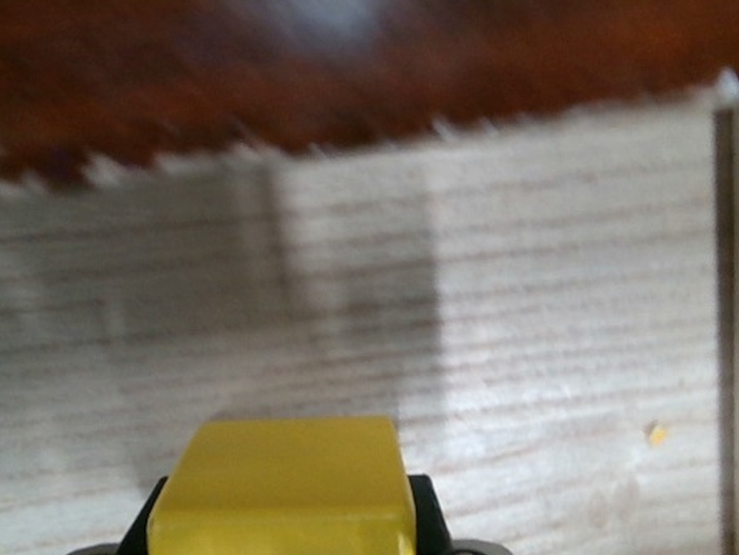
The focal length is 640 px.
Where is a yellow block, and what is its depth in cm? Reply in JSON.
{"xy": [284, 519], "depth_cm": 11.3}
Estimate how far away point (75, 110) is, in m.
0.07
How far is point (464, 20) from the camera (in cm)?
6.9
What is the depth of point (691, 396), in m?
0.17
